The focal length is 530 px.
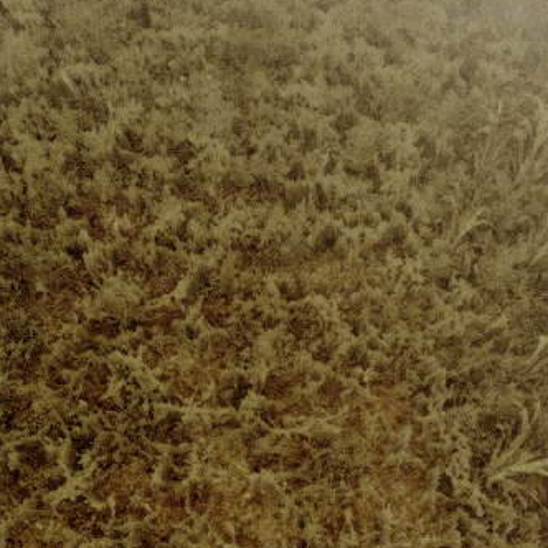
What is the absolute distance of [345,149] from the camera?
6.56 m

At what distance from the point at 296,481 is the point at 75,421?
201 cm

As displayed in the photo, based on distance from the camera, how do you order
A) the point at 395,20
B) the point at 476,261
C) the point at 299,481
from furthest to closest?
the point at 395,20 → the point at 476,261 → the point at 299,481

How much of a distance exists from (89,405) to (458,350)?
369 cm

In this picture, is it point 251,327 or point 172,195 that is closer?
point 251,327

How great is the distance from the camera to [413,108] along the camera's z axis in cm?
710

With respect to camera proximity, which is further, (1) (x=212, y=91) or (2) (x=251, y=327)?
(1) (x=212, y=91)

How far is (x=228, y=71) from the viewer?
7900 millimetres

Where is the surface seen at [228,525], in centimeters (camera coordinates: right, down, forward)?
(-35, 211, 438)

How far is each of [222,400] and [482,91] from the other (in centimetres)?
579

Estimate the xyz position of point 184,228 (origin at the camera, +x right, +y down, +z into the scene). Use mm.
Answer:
(-952, -482, 6336)

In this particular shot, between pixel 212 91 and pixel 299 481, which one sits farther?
pixel 212 91

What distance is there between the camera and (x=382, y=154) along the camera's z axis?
23.1 ft

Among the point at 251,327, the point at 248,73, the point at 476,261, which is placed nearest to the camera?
the point at 251,327

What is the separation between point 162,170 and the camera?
6286 millimetres

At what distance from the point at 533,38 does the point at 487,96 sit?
75.1 inches

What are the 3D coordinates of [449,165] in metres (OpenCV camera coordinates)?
(2.37, -1.42, 6.87)

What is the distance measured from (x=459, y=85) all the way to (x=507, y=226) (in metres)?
2.76

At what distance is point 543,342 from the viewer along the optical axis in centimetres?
460

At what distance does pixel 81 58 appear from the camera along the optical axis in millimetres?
7499

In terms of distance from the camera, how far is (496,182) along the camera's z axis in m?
6.90

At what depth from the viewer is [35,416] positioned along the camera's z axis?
15.4ft

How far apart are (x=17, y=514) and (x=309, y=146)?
5.13 meters
